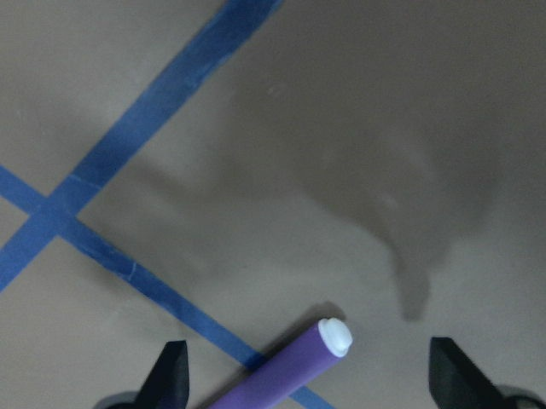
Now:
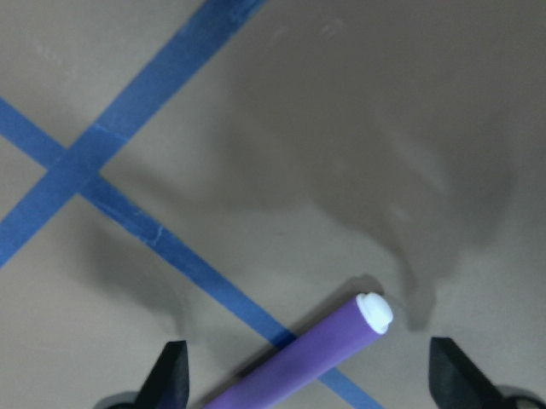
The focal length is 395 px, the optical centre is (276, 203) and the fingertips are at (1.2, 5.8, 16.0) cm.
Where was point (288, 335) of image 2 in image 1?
[260, 357]
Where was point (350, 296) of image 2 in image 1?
[313, 322]
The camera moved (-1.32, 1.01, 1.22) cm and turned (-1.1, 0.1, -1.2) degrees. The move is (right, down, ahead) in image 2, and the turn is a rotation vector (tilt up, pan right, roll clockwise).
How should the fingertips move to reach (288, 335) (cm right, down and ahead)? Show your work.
Match in image 1: (260, 357)
Lens distortion: small
Corrected for the turn = (260, 357) rotated by (1.1, -0.1, 1.2) degrees = (256, 348)
Shift in x = 256 − 288 = -32 px
Pixels from centre = 256 − 276 = -20 px
Depth = (focal length × move right − pixels from centre × move ahead) / shift = (395 × (-1.32) − (-20) × 1.22) / (-32) = (-521.4 − (-24.4)) / (-32) = -497 / (-32) = 15.5 cm
Right of the camera = (x − centre x) × depth / focal length = (288 − 276) × 15.5 / 395 = 0.5 cm
Down from the camera = (y − centre y) × depth / focal length = (335 − 203) × 15.5 / 395 = 5.2 cm
From the fingertips = (right, down, depth) − fingertips = (0.5, 5.2, 15.5) − (1.2, 5.8, 16.0) = (-0.7, -0.6, -0.5) cm
Between the fingers? yes
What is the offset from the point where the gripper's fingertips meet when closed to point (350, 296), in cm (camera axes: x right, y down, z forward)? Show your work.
Match in image 1: (313, 322)
Lens distortion: small
Corrected for the turn = (313, 322) rotated by (1.1, -0.1, 1.2) degrees = (310, 314)
Shift in x = 310 − 350 = -40 px
Pixels from centre = 310 − 276 = 34 px
Depth = (focal length × move right − pixels from centre × move ahead) / shift = (395 × (-1.32) − 34 × 1.22) / (-40) = (-521.4 − 41.48) / (-40) = -562.88 / (-40) = 14.1 cm
Right of the camera = (x − centre x) × depth / focal length = (350 − 276) × 14.1 / 395 = 2.6 cm
Down from the camera = (y − centre y) × depth / focal length = (296 − 203) × 14.1 / 395 = 3.3 cm
From the fingertips = (right, down, depth) − fingertips = (2.6, 3.3, 14.1) − (1.2, 5.8, 16.0) = (1.4, -2.5, -1.9) cm
Between the fingers? no
